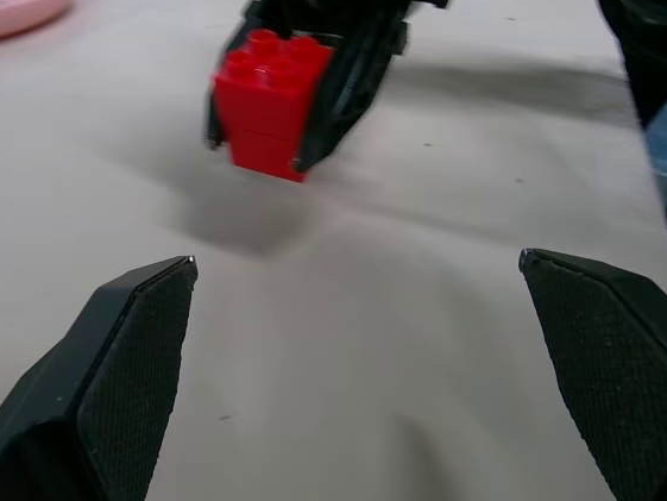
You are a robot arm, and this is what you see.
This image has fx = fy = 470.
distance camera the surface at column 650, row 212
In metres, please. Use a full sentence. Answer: The camera sees the surface at column 650, row 212 at a depth of 0.215 metres.
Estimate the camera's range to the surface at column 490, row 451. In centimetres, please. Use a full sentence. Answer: The distance from the camera to the surface at column 490, row 451 is 12.7 centimetres.
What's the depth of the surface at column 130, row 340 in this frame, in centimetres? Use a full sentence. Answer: The range from the camera to the surface at column 130, row 340 is 6.8 centimetres.
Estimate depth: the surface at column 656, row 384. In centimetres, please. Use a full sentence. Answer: From where the picture was taken, the surface at column 656, row 384 is about 6.4 centimetres away.
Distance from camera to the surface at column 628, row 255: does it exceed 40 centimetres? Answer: No
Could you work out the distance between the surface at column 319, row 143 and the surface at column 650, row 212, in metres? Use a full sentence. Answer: As the crow flies, the surface at column 319, row 143 to the surface at column 650, row 212 is 0.162 metres.
